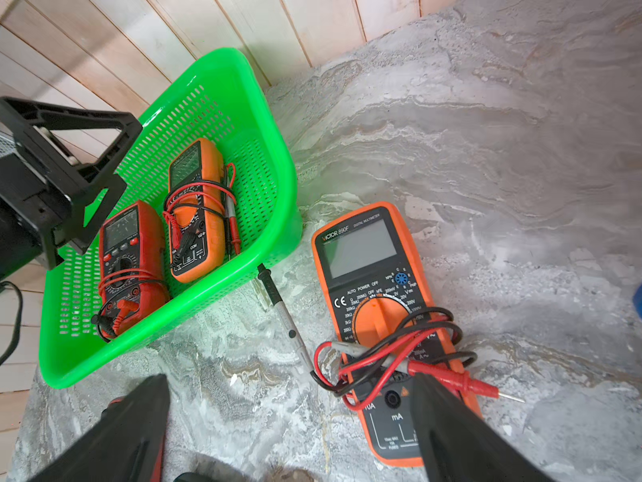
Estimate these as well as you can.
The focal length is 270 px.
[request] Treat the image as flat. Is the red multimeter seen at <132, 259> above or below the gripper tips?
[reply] Above.
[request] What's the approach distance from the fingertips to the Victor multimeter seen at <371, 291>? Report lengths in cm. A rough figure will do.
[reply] Approx. 11 cm.
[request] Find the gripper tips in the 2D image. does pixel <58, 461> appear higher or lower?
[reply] Lower.
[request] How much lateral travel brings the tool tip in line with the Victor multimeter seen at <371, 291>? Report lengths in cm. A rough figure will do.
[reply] 6 cm right.
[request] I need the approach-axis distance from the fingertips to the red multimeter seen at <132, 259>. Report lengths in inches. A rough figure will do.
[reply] Approx. 9 in.
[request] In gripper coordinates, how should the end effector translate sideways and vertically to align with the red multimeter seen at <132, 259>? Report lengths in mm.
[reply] 198 mm left, 83 mm down.
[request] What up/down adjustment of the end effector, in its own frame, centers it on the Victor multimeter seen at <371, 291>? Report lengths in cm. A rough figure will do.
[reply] 4 cm down.
